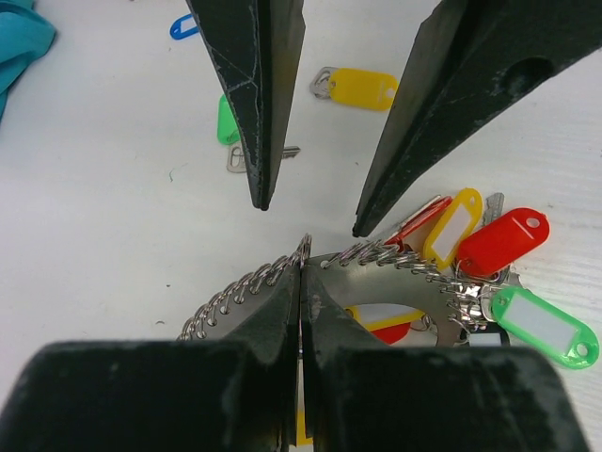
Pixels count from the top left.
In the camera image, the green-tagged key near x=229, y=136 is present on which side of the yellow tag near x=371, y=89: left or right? left
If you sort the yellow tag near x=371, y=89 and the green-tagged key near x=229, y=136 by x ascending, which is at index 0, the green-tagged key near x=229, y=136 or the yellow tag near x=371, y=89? the green-tagged key
